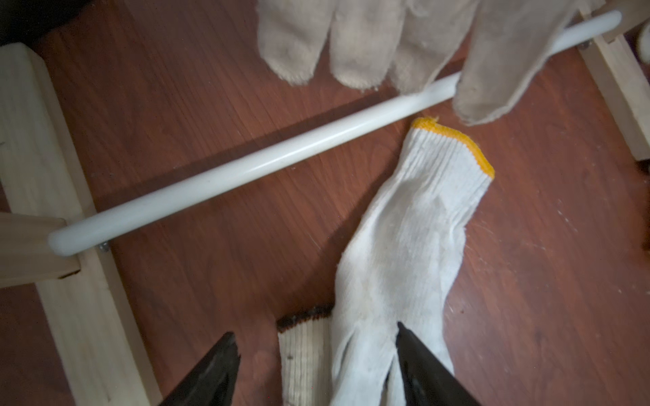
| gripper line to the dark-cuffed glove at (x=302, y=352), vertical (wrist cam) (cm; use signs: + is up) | -3.5 |
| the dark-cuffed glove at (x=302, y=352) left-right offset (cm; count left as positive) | +1.0 |
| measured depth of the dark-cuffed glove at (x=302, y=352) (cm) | 12.6 |
